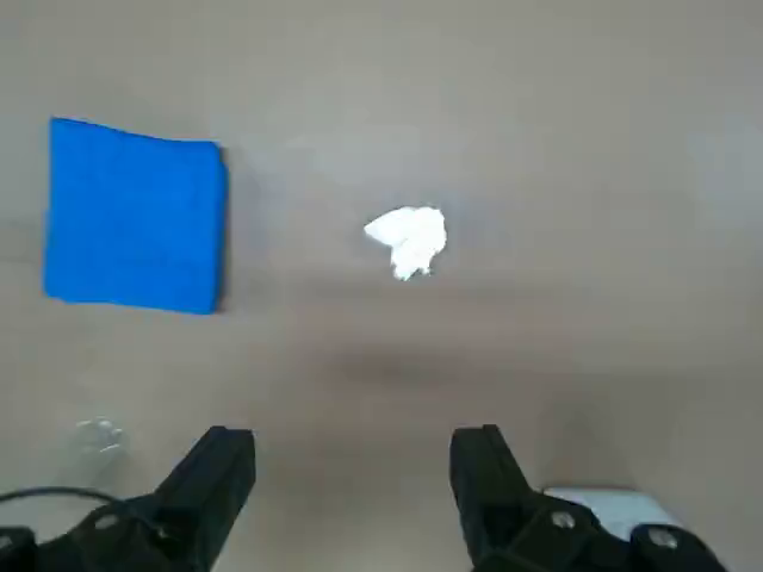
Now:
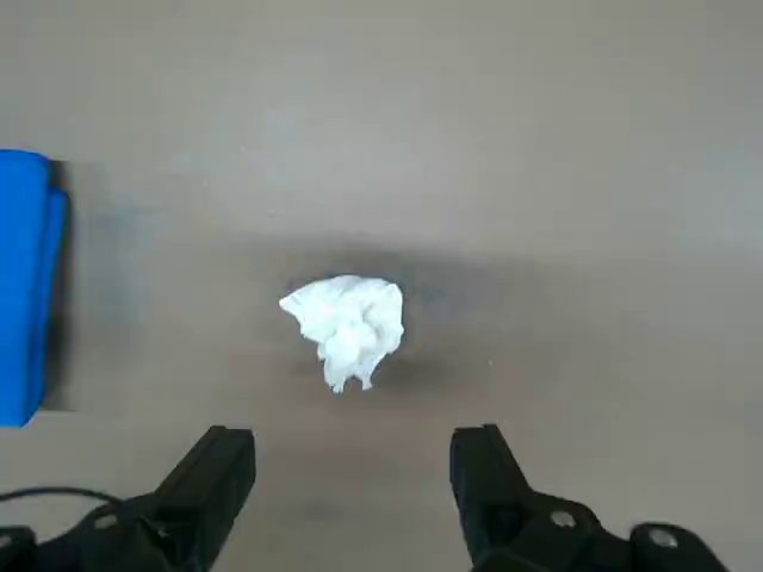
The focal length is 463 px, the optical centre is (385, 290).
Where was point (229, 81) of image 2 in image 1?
[325, 87]
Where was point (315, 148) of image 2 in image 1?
[382, 125]
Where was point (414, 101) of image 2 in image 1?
[444, 90]
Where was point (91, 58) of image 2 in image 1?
[238, 81]
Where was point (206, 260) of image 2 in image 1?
[316, 204]
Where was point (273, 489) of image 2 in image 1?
[366, 358]
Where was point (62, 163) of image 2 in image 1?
[222, 149]
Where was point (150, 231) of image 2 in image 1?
[279, 188]
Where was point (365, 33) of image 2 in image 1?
[409, 49]
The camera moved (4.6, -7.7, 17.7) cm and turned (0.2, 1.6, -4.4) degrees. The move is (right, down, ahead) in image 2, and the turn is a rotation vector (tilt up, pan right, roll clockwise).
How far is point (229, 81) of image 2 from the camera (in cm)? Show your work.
Same point in image 1: (325, 87)
Lens distortion: small
With the camera's turn undone = (325, 87) rotated by (-0.2, -1.6, 4.4) degrees = (328, 84)
Shift in x = 328 - 229 = 99 px
Pixels from centre = 328 - 385 = -57 px
Depth = (focal length * move right - pixels from centre * move ahead) / shift = (463 * 4.6 - (-57) * 17.7) / 99 = (2129.8 - (-1008.9)) / 99 = 3138.7 / 99 = 31.7 cm
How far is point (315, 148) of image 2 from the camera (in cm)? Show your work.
Same point in image 1: (382, 125)
Lens distortion: small
With the camera's turn undone = (382, 125) rotated by (-0.2, -1.6, 4.4) degrees = (382, 127)
Shift in x = 382 - 315 = 67 px
Pixels from centre = 382 - 385 = -3 px
Depth = (focal length * move right - pixels from centre * move ahead) / shift = (463 * 4.6 - (-3) * 17.7) / 67 = (2129.8 - (-53.1)) / 67 = 2182.9 / 67 = 32.6 cm
